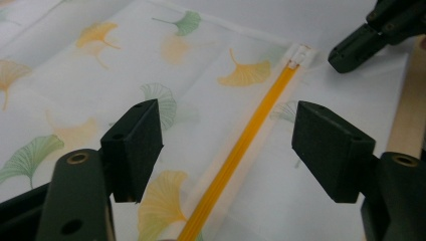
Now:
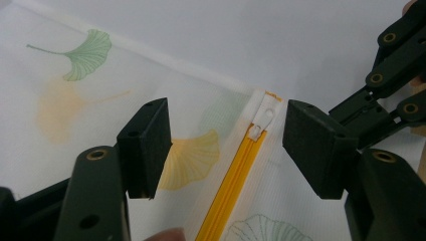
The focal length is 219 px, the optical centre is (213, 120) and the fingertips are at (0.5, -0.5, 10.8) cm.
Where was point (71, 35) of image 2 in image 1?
[175, 14]
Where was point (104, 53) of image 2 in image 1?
[197, 23]
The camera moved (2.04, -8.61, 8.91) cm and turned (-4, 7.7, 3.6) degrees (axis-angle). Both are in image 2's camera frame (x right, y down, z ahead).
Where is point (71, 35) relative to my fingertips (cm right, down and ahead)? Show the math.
In image 1: (175, 14)
Lens distortion: small
With the camera's turn undone = (175, 14) rotated by (4, -7.7, -3.6) degrees = (134, -6)
Shift in x = 134 − 71 = 63 px
Pixels from centre = 134 − 213 = -79 px
Depth = (focal length × move right − pixels from centre × move ahead) ÷ shift = (219 × 2.04 − (-79) × 8.91) ÷ 63 = (446.76 − (-703.89)) ÷ 63 = 1150.65 ÷ 63 = 18.3 cm
Right of the camera ≈ -12.0 cm
Down from the camera ≈ -7.2 cm
Offset = (right, down, depth) − fingertips = (-12.0, -7.2, 18.3) − (0.5, -0.5, 10.8) = (-12.5, -6.7, 7.5) cm
Between the fingers? no
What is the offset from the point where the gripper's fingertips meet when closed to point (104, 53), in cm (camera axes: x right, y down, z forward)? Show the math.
In image 1: (197, 23)
Lens distortion: small
With the camera's turn undone = (197, 23) rotated by (4, -7.7, -3.6) degrees = (159, 4)
Shift in x = 159 − 104 = 55 px
Pixels from centre = 159 − 213 = -54 px
Depth = (focal length × move right − pixels from centre × move ahead) ÷ shift = (219 × 2.04 − (-54) × 8.91) ÷ 55 = (446.76 − (-481.14)) ÷ 55 = 927.9 ÷ 55 = 16.9 cm
Right of the camera = (x − centre x) × depth ÷ focal length = (104 − 213) × 16.9 ÷ 219 = -8.4 cm
Down from the camera = (y − centre y) × depth ÷ focal length = (53 − 120) × 16.9 ÷ 219 = -5.2 cm
Offset = (right, down, depth) − fingertips = (-8.4, -5.2, 16.9) − (0.5, -0.5, 10.8) = (-8.9, -4.7, 6.1) cm
Between the fingers? no
